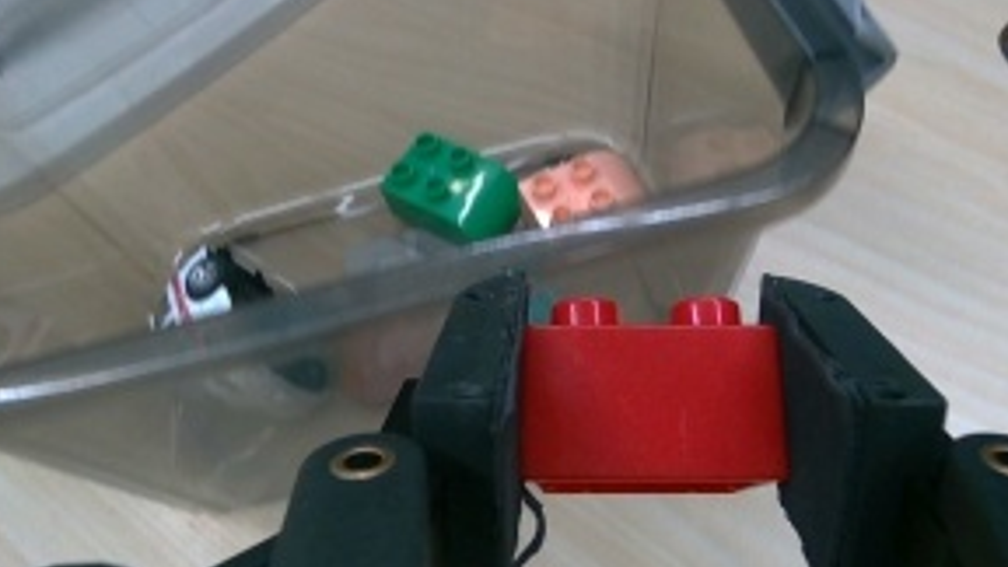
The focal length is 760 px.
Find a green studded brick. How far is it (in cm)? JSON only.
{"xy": [453, 183], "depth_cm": 29.6}
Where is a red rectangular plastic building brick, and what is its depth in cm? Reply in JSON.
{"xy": [645, 400], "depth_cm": 9.3}
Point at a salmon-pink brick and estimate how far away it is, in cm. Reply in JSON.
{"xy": [586, 183], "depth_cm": 29.0}
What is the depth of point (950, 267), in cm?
29.0
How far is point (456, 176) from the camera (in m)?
0.297
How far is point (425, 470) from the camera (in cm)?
7.0
